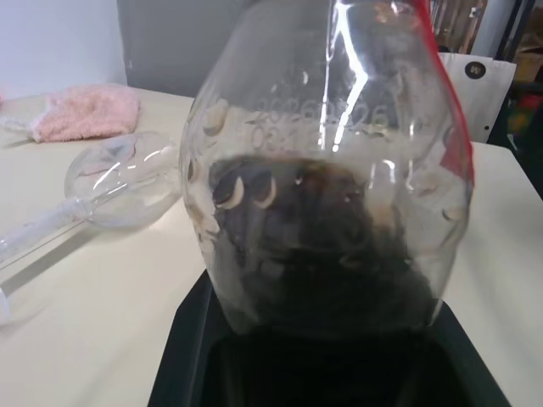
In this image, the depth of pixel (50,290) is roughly 22.7 cm.
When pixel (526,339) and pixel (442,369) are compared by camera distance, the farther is pixel (526,339).
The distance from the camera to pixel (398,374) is 6.2 cm.
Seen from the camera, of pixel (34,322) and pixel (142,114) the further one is pixel (142,114).
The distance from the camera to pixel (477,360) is 6.0 cm.
